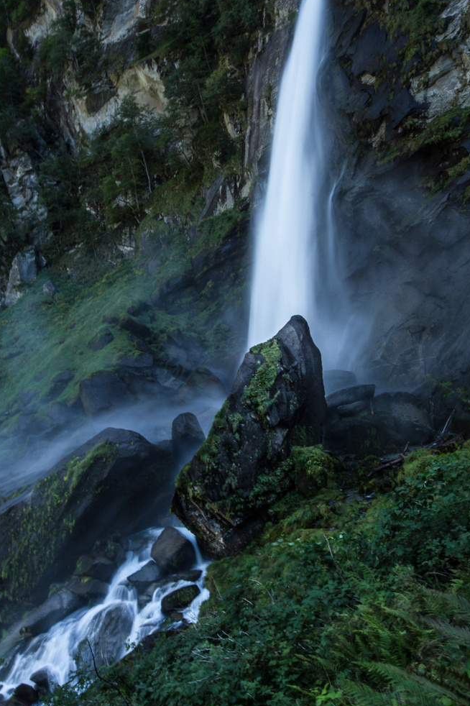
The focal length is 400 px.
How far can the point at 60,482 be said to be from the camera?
9.36 meters

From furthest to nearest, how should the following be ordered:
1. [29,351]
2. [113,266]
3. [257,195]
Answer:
[113,266] > [29,351] > [257,195]

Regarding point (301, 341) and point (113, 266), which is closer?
point (301, 341)

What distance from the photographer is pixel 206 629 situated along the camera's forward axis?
4121mm

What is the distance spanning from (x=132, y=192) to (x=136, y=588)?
23339 millimetres

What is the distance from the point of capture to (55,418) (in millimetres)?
14879

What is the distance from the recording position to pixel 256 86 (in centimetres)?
1891

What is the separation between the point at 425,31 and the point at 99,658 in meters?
17.1

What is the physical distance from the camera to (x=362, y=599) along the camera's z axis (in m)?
2.97

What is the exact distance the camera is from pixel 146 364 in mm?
16034

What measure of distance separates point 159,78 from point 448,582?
28.3m

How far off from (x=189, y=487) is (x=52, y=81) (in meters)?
35.0

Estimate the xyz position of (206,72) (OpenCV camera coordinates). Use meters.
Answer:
(-1.51, -15.08, 21.64)

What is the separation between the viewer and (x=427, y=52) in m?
11.4

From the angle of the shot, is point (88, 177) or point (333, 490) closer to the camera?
point (333, 490)

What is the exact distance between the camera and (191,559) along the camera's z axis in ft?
26.4

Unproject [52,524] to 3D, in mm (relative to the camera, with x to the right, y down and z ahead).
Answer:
(-4076, 3833, 8955)

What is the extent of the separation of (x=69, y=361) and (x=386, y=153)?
14829 millimetres

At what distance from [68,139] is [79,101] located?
3.40 meters

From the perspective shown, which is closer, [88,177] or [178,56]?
[178,56]

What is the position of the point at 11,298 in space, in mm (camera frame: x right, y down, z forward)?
(-15304, -3760, 27727)

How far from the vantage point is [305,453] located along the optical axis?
7681mm

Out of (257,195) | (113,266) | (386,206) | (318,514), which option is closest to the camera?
(318,514)
